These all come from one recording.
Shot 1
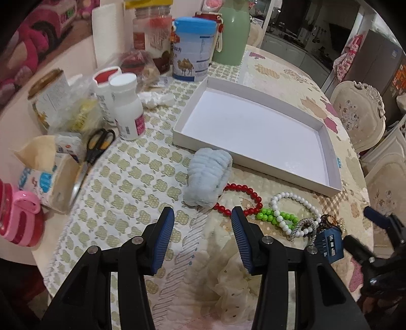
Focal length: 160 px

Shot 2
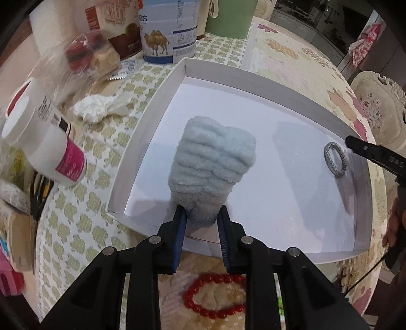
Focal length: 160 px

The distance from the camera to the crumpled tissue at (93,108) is 0.14 metres.
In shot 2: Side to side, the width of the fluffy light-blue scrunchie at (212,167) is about 0.04 metres.
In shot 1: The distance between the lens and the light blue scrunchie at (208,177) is 0.19 metres.
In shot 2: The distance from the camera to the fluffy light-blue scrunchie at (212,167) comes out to 0.09 metres.
